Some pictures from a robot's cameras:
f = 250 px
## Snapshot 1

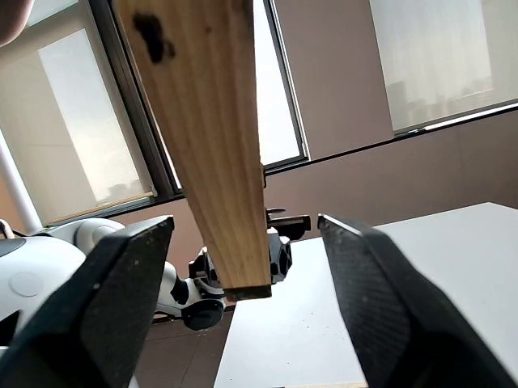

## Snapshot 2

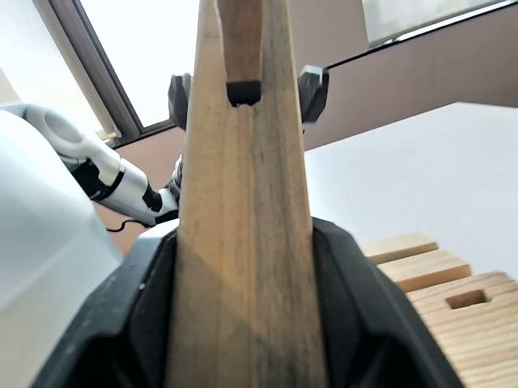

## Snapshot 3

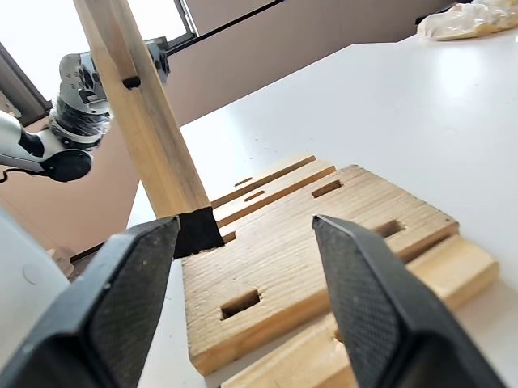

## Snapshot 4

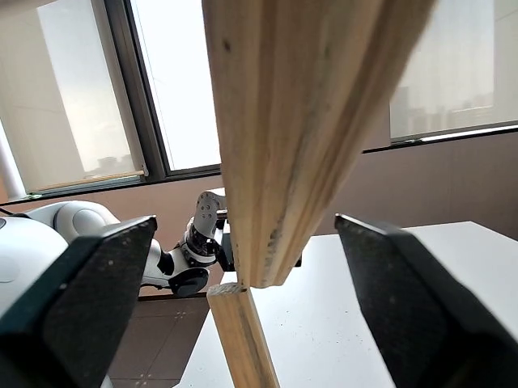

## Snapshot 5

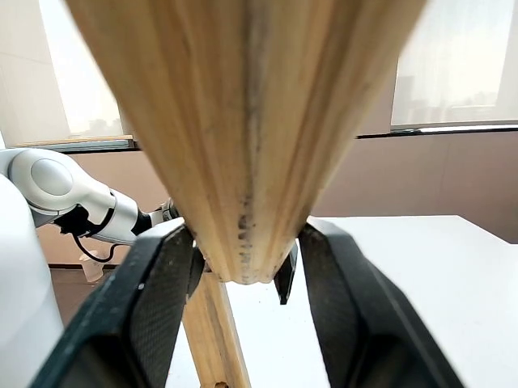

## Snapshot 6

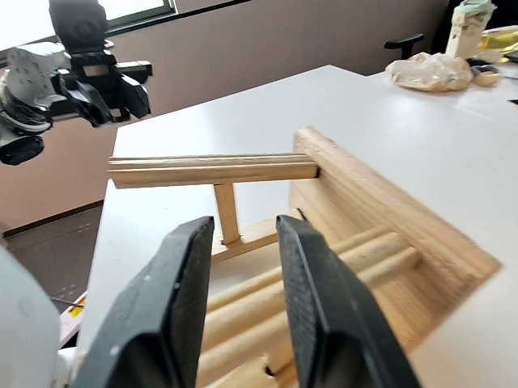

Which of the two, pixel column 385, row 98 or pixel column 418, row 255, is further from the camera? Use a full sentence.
Between pixel column 418, row 255 and pixel column 385, row 98, the one that lies farther from the camera is pixel column 385, row 98.
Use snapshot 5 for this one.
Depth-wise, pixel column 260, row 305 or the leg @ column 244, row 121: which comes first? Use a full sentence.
Between pixel column 260, row 305 and the leg @ column 244, row 121, the one closer to the camera is the leg @ column 244, row 121.
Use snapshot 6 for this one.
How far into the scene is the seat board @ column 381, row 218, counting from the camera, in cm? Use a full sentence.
By my estimate, the seat board @ column 381, row 218 is 16.5 centimeters from the camera.
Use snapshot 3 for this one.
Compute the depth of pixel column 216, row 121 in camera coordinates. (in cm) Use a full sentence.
By my estimate, pixel column 216, row 121 is 72.1 centimeters from the camera.
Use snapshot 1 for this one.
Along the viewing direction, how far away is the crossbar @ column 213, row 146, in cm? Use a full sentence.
In camera coordinates, the crossbar @ column 213, row 146 has a depth of 7.9 centimeters.
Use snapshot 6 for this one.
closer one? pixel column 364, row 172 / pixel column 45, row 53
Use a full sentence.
Comparing how far pixel column 364, row 172 and pixel column 45, row 53 are from the camera, the nearer is pixel column 364, row 172.
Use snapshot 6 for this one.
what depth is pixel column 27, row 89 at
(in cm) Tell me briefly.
Pixel column 27, row 89 is at a depth of 30.1 centimeters.
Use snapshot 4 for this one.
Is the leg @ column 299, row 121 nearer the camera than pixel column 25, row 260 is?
yes
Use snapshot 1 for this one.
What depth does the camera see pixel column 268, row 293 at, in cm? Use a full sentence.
The estimated depth of pixel column 268, row 293 from the camera is 13.3 centimeters.
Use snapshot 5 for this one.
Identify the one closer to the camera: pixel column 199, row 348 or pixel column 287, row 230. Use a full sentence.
From the camera's viewpoint, the closer of pixel column 199, row 348 and pixel column 287, row 230 is pixel column 287, row 230.
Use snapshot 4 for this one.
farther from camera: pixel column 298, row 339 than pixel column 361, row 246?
yes
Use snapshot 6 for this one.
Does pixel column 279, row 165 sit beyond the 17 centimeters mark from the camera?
yes
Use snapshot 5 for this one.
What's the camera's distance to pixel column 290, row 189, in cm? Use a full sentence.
Pixel column 290, row 189 has a depth from the camera of 6.4 centimeters.
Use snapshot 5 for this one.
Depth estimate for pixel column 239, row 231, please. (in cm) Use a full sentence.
From where the picture was taken, pixel column 239, row 231 is about 7.7 centimeters away.
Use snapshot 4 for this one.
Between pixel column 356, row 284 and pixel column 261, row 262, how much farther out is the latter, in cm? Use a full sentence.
Relative to pixel column 356, row 284, pixel column 261, row 262 is further back by 2.4 centimeters.
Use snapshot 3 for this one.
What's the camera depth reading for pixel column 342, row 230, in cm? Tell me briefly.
The depth of pixel column 342, row 230 is 7.8 centimeters.
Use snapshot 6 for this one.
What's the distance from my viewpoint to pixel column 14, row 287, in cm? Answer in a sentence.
The camera's distance to pixel column 14, row 287 comes out to 21.8 centimeters.
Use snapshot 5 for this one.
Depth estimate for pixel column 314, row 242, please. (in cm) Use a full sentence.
Looking through the camera, pixel column 314, row 242 is about 8.0 centimeters away.
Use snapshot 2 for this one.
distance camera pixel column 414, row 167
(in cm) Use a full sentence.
Looking through the camera, pixel column 414, row 167 is about 49.9 centimeters away.
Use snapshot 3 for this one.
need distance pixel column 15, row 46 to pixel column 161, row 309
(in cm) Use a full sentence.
Pixel column 161, row 309 lies at a distance from pixel column 15, row 46 of about 171.8 centimeters.
